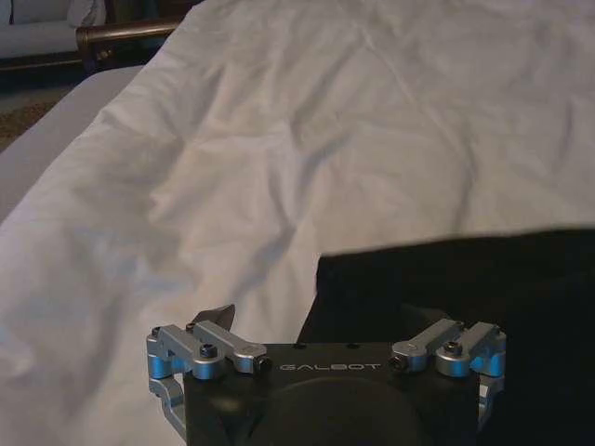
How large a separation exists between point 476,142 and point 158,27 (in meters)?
1.448

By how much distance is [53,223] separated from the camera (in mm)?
295

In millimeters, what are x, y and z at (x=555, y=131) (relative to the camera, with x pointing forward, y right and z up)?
(422, 296, 114)

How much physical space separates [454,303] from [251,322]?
0.145m

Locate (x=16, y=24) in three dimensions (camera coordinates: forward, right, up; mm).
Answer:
(2823, -2186, 1588)

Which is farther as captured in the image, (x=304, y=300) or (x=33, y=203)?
(x=33, y=203)

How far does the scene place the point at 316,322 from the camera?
0.862 ft

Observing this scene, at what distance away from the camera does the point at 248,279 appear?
0.972ft

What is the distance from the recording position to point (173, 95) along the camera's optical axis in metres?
0.563

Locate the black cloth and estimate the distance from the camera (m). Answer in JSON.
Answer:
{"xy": [464, 279], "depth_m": 0.274}

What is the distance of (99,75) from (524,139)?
1.508 m

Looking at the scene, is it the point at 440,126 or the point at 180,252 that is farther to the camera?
the point at 440,126

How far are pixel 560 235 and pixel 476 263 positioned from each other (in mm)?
82

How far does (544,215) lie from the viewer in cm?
32.3

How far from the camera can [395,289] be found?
0.274m

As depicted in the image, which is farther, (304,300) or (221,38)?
(221,38)

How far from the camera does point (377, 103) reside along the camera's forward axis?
1.681ft

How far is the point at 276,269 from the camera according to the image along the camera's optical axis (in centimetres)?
30.2
